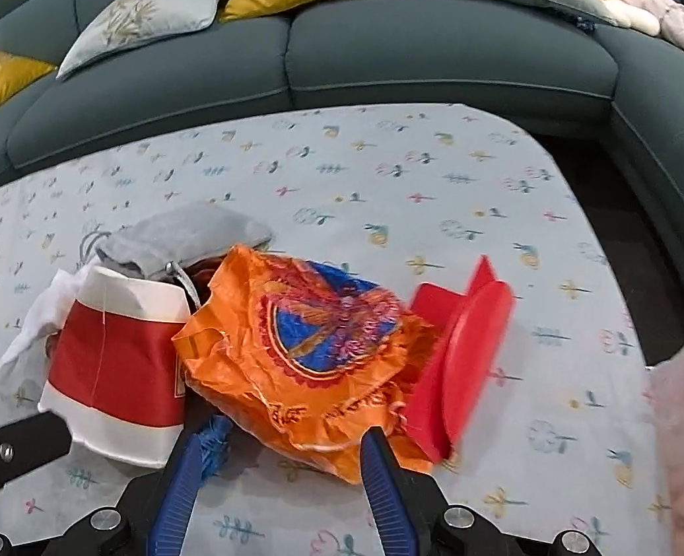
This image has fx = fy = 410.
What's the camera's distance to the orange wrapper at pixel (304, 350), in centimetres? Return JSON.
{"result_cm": 18.3}

